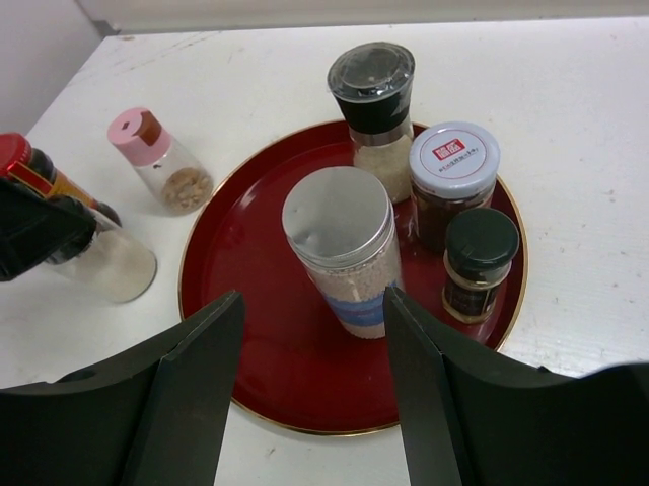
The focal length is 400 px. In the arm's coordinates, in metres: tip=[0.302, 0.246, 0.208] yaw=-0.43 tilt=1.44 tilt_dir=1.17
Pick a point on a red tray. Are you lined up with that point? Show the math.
Red tray: at (309, 377)
Going straight down, the gripper lands at: (381, 398)
Offset right in the image ≈ -0.056 m
Offset up in the image ≈ 0.019 m
Image right, in the arm's axes = (cos(yaw), sin(yaw)) = (cos(-0.43), sin(-0.43)) = (0.909, -0.417)
Image up, in the arm's axes = (-sin(yaw), cos(yaw)) = (0.417, 0.909)
Move = offset right × image right + offset up × image up = -0.056 × (0.909, -0.417) + 0.019 × (0.417, 0.909) = (-0.043, 0.041) m
New position = tip + move = (0.302, 0.246) + (-0.043, 0.041) = (0.259, 0.287) m
Distance to move = √((-0.043)² + 0.041²) = 0.059 m
Lined up (within 0.02 m)? 0.059 ≥ 0.02, so no
